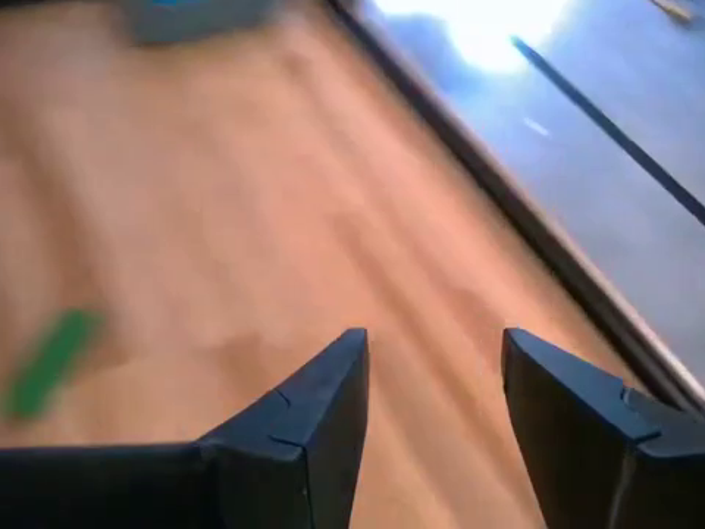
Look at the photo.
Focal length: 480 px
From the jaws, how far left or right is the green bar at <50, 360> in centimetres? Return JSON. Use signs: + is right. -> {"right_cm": -24.5}
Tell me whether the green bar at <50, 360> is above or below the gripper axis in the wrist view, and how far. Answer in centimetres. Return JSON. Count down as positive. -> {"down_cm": 11.7}
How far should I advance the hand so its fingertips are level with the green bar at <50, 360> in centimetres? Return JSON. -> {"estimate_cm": 18.1}
